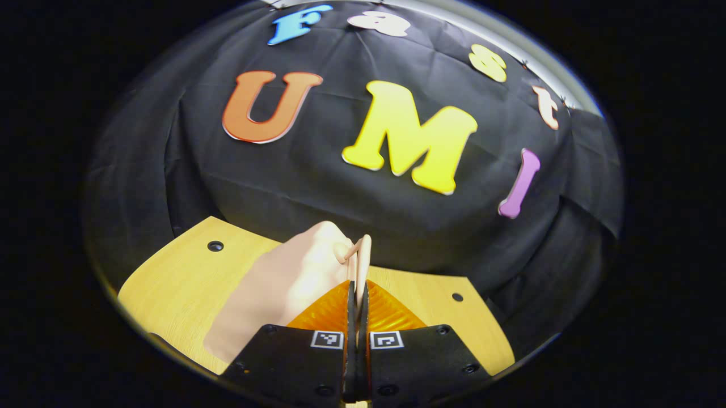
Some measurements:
- range offset the spot at [434, 281] behind the spot at [430, 304]: 4.8 inches
- straight-line distance the spot at [430, 304] to the spot at [295, 186]: 22.6 inches
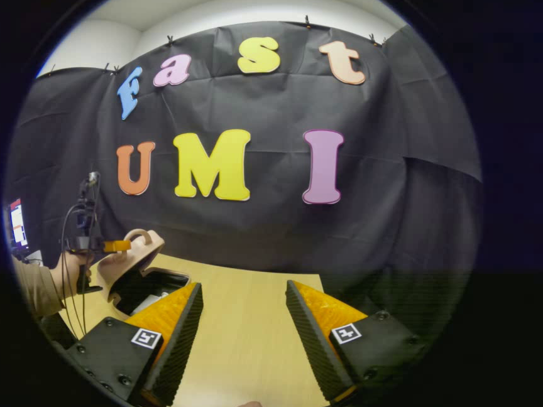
- range offset the spot at [323, 229] behind the spot at [210, 324]: 12.1 inches
- straight-line distance the spot at [188, 259] to the spot at [313, 76]: 44.9 inches
